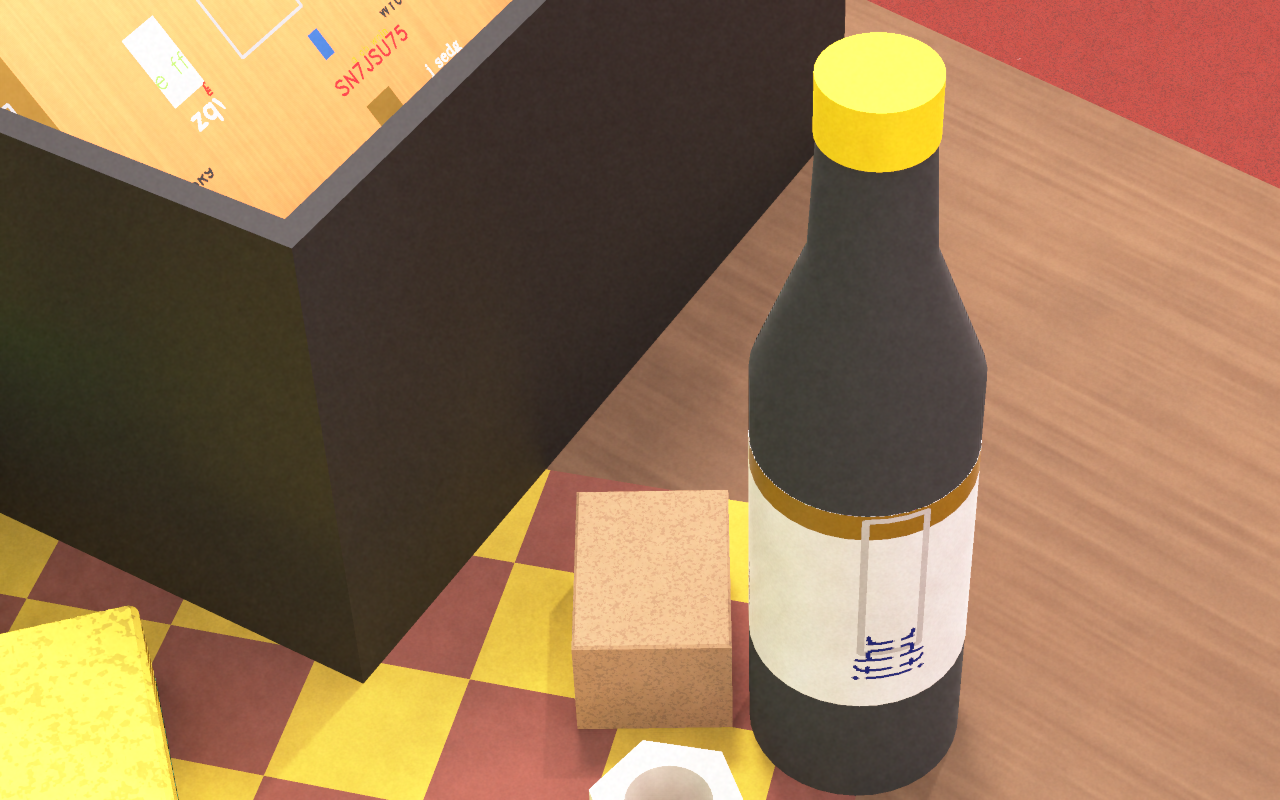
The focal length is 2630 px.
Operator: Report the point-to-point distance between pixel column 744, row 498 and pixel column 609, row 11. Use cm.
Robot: 16.1 cm
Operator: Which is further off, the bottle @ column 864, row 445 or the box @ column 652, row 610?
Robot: the box
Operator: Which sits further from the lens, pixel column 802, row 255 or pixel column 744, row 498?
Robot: pixel column 744, row 498
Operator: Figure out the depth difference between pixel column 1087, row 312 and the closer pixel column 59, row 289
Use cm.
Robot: 15.3 cm
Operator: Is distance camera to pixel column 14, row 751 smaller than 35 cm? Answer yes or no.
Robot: no
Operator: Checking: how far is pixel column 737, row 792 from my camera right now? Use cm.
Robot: 71.5 cm
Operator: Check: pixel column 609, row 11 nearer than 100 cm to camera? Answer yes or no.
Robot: yes
